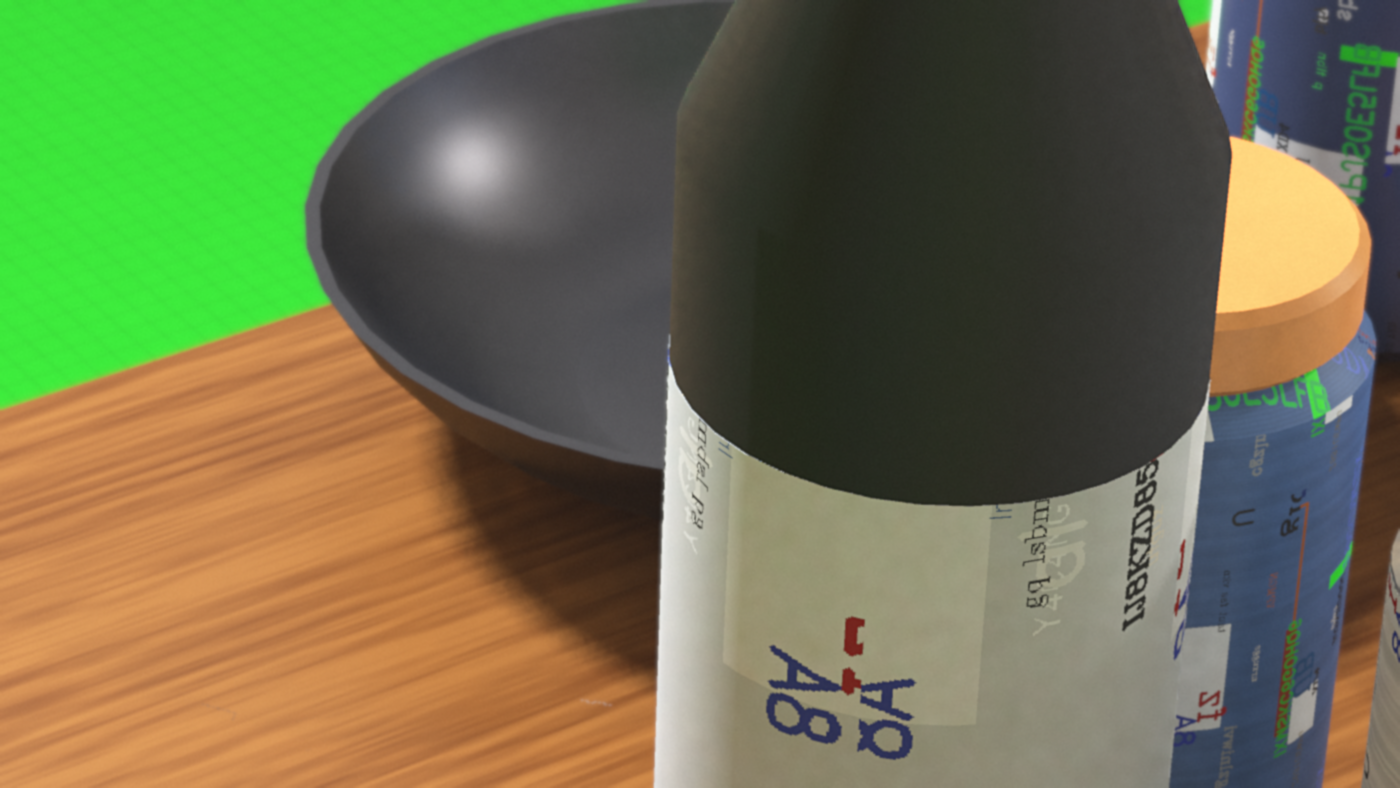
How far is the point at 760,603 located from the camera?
0.679 m

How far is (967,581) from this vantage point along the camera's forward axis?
0.666m

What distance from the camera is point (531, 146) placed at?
99.8 centimetres

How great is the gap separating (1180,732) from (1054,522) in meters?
0.122

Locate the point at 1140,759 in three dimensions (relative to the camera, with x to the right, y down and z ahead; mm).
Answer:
(63, 52, 701)

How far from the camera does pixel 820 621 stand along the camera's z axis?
674 millimetres

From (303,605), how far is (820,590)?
243 mm

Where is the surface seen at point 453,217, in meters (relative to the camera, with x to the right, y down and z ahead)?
(-0.049, -0.035, 0.978)

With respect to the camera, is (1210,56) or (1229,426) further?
(1210,56)

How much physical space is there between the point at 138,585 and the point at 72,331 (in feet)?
5.319

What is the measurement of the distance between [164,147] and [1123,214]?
2056mm

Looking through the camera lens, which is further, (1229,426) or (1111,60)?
(1229,426)

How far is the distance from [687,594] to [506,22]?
6.977ft

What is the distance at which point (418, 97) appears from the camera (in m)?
0.982

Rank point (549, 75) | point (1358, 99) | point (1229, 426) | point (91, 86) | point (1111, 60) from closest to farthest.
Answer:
point (1111, 60), point (1229, 426), point (1358, 99), point (549, 75), point (91, 86)

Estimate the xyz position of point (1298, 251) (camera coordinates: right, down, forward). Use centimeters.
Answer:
(9.2, -2.2, 75.8)

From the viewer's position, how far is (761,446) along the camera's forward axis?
66.6cm

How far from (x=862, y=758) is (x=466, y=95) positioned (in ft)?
1.098

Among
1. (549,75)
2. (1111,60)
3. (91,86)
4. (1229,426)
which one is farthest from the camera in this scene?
(91,86)

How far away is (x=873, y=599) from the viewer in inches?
26.33

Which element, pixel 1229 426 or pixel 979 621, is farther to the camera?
pixel 1229 426

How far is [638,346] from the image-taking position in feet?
3.179

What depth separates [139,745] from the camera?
0.859 meters
